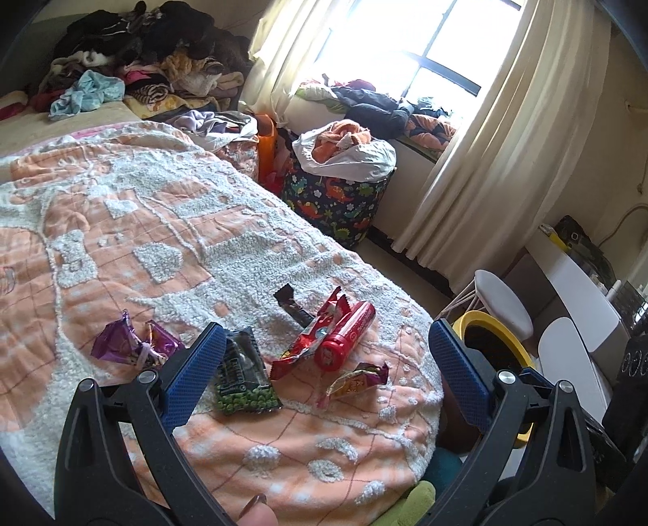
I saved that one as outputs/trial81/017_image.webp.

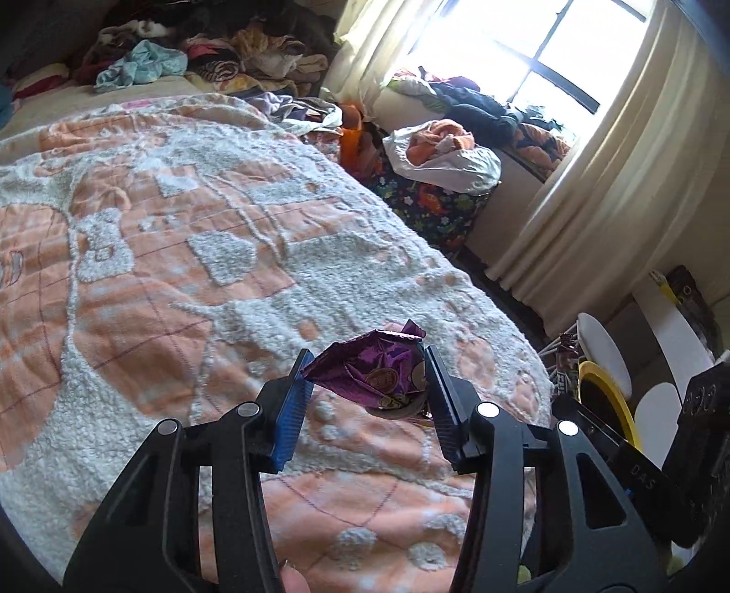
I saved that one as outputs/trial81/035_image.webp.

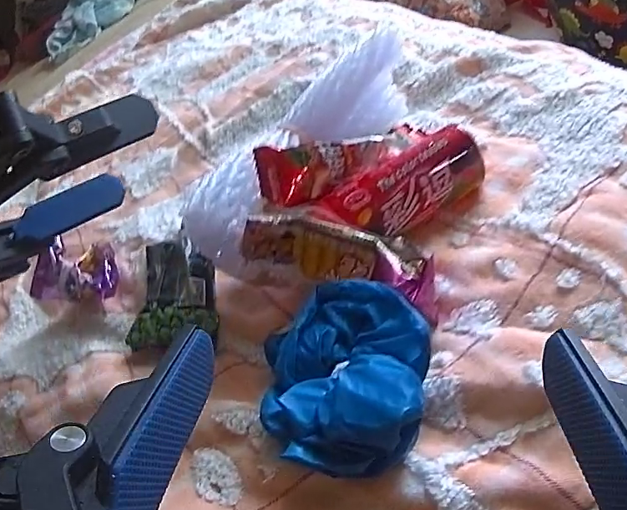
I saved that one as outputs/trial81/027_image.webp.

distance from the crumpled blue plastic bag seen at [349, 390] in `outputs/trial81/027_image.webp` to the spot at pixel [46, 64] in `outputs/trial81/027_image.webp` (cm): 132.7
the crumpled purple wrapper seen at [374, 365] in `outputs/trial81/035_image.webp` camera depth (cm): 10.7
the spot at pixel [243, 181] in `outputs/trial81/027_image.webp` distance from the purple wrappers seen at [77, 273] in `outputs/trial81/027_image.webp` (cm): 12.7
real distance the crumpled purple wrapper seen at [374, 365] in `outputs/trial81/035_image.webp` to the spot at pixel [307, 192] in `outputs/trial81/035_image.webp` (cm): 24.7
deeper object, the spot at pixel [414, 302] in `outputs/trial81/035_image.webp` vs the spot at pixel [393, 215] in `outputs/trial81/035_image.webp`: spot at pixel [393, 215] in `outputs/trial81/035_image.webp`
